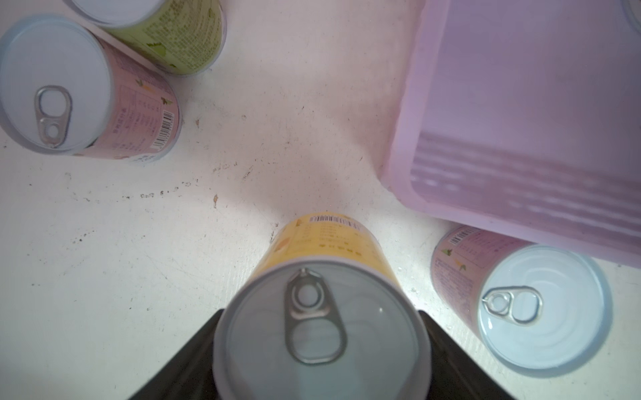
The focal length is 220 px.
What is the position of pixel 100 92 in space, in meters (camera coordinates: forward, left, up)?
(0.130, 0.129, 0.057)

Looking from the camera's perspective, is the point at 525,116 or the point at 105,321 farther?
the point at 105,321

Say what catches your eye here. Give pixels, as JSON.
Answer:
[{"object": "pull-tab lid", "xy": [321, 342]}]

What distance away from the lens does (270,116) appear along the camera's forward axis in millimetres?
186

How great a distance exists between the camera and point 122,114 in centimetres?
13.7

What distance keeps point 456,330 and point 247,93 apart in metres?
0.260

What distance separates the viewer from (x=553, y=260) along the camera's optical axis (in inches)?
5.04

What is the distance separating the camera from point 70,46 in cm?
12.9

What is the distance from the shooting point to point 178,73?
7.16 inches

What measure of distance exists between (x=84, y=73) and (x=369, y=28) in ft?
0.630

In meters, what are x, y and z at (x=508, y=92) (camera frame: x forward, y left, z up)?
(0.179, -0.150, 0.078)

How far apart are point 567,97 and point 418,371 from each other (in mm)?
232

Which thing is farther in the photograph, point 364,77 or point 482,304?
point 364,77

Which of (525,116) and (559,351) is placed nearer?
(559,351)

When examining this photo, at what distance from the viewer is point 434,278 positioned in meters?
0.185

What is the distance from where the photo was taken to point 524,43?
0.578 ft

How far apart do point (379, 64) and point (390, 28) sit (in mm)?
27

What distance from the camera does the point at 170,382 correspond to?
0.205ft
